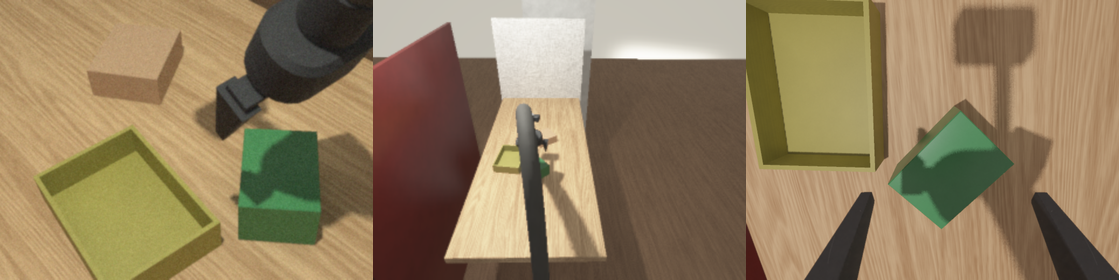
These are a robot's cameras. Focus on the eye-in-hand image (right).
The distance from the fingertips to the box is 6.8 cm.
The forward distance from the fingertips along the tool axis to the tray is 13.3 cm.
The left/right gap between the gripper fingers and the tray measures 13.7 cm left.
